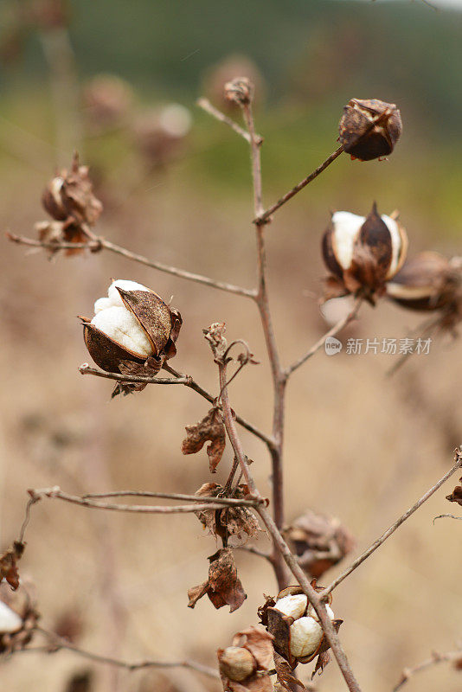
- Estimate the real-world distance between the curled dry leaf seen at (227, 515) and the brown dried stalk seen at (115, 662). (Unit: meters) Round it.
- It comes to 0.14 m.
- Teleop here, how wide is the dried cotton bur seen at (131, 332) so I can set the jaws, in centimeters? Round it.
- It measures about 4 cm.
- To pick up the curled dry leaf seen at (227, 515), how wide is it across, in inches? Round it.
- Probably around 1 in.
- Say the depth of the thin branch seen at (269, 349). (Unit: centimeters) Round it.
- About 37 cm.
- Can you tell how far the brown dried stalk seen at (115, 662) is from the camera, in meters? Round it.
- The depth is 0.42 m.
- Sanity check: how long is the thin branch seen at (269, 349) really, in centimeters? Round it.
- Best guess, 19 cm.
